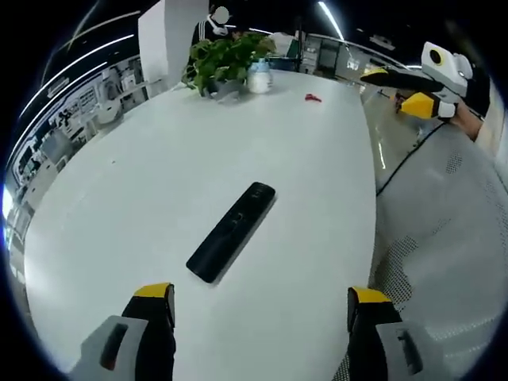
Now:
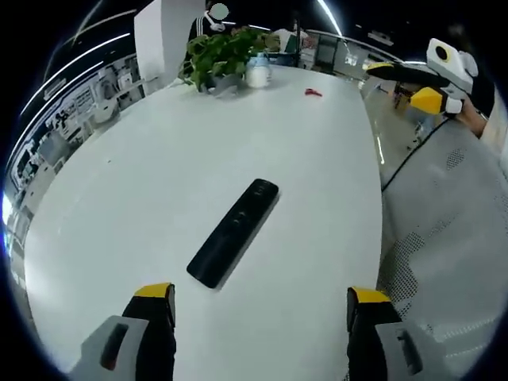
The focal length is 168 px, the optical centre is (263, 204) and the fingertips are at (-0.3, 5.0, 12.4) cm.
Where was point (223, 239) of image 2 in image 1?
[222, 239]
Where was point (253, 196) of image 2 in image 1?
[251, 198]
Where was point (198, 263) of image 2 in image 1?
[197, 259]
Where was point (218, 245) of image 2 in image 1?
[217, 244]
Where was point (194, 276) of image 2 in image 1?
[192, 271]
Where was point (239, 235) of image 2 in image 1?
[236, 234]
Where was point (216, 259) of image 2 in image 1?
[214, 257]
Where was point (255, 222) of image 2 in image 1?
[252, 222]
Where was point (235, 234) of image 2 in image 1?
[233, 234]
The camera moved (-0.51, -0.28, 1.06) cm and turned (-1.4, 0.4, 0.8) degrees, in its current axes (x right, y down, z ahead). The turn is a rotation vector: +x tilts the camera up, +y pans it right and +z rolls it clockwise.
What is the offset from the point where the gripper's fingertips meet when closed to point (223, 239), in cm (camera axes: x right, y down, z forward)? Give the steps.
Match in image 1: (222, 239)
Lens distortion: small
Corrected for the turn = (222, 239) rotated by (1.4, -0.4, -0.8) degrees = (221, 235)
Shift in y = 235 - 239 = -4 px, too small to triangulate
Depth by eye: about 17.3 cm
Right of the camera = (x - centre x) * depth / focal length = (223 - 263) * 17.3 / 168 = -4.1 cm
Down from the camera = (y - centre y) * depth / focal length = (239 - 204) * 17.3 / 168 = 3.6 cm
From the fingertips = (right, down, depth) - fingertips = (-4.1, 3.6, 17.3) - (-0.3, 5.0, 12.4) = (-3.8, -1.4, 4.9) cm
Would the fingertips close on that exact spot? no
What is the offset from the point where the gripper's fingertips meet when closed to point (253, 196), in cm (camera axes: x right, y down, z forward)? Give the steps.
Match in image 1: (251, 198)
Lens distortion: small
Corrected for the turn = (251, 198) rotated by (1.4, -0.4, -0.8) degrees = (250, 194)
Shift in x = 250 - 253 = -3 px, too small to triangulate
Depth by eye: about 20.7 cm
Right of the camera = (x - centre x) * depth / focal length = (253 - 263) * 20.7 / 168 = -1.2 cm
Down from the camera = (y - centre y) * depth / focal length = (196 - 204) * 20.7 / 168 = -1.0 cm
From the fingertips = (right, down, depth) - fingertips = (-1.2, -1.0, 20.7) - (-0.3, 5.0, 12.4) = (-0.9, -6.0, 8.3) cm
Would the fingertips close on that exact spot? no
